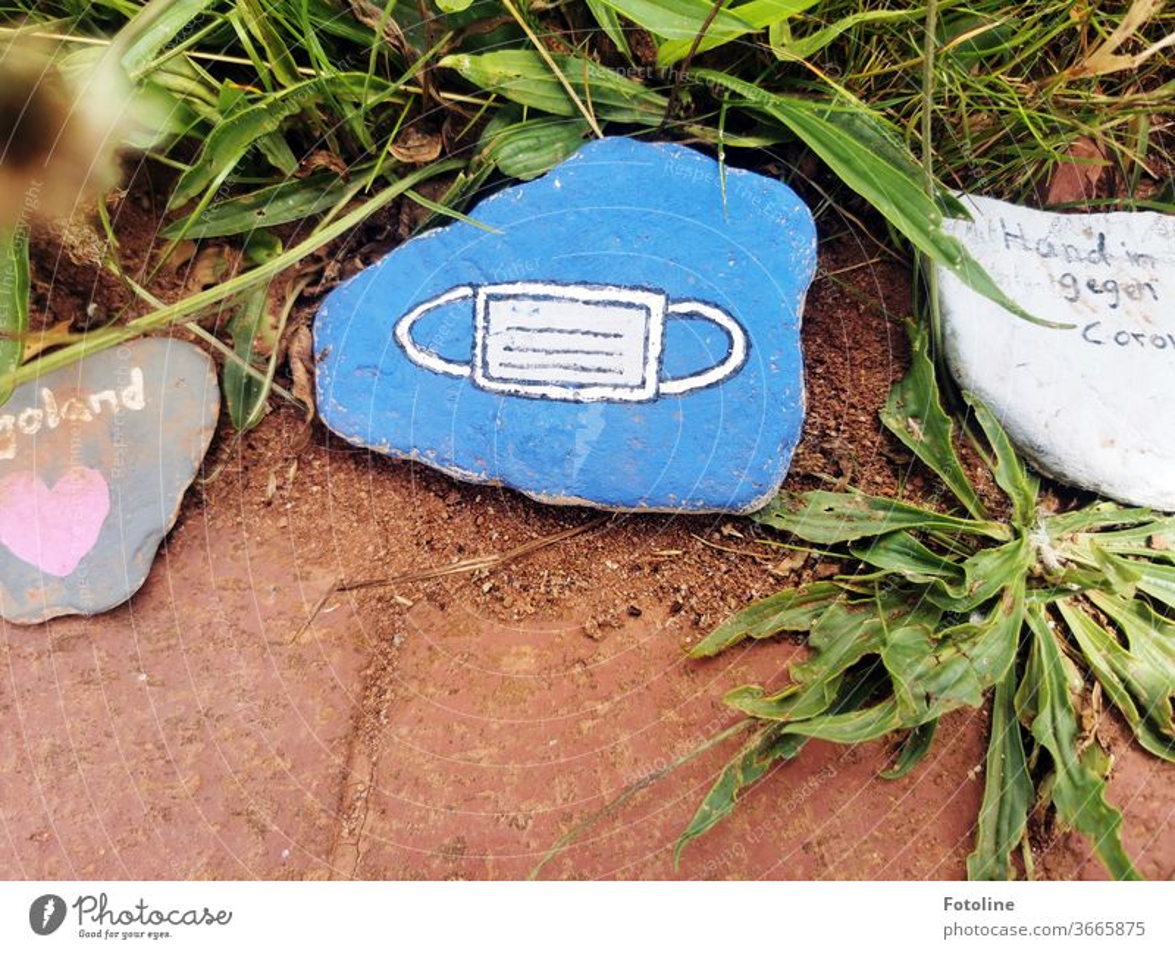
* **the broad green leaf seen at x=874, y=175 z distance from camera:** 24.1 centimeters
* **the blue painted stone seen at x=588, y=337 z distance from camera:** 24.6 centimeters
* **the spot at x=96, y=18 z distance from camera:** 25.1 centimeters
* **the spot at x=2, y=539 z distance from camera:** 25.2 centimeters
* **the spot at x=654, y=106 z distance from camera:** 25.4 centimeters
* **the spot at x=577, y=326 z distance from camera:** 24.6 centimeters
